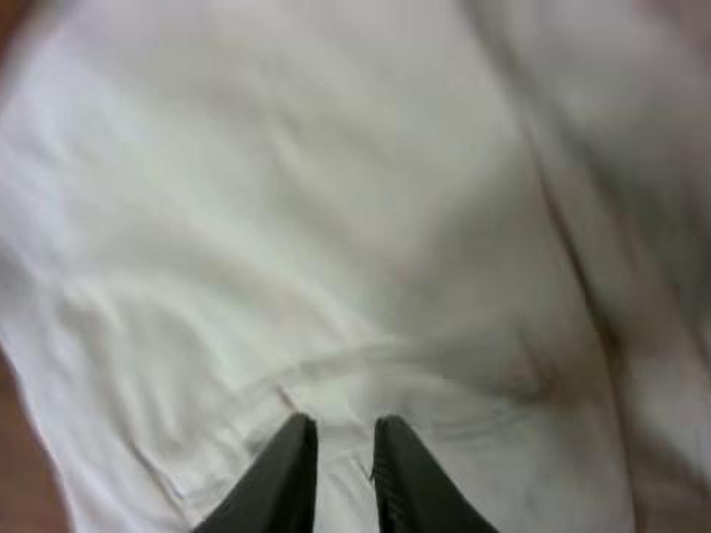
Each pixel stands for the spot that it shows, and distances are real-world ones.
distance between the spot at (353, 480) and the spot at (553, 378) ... 9 centimeters
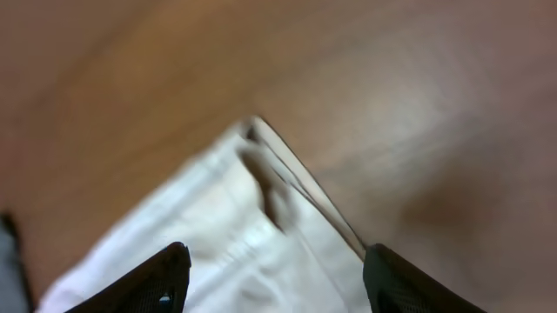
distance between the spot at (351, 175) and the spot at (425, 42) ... 11 centimeters
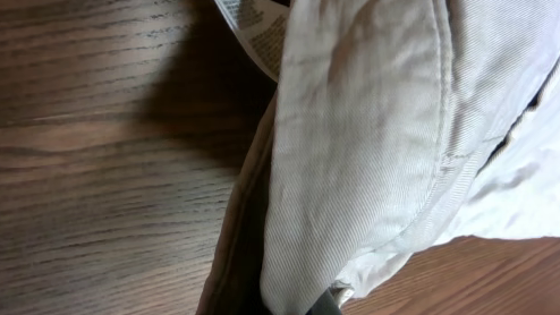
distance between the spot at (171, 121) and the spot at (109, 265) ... 7 centimeters
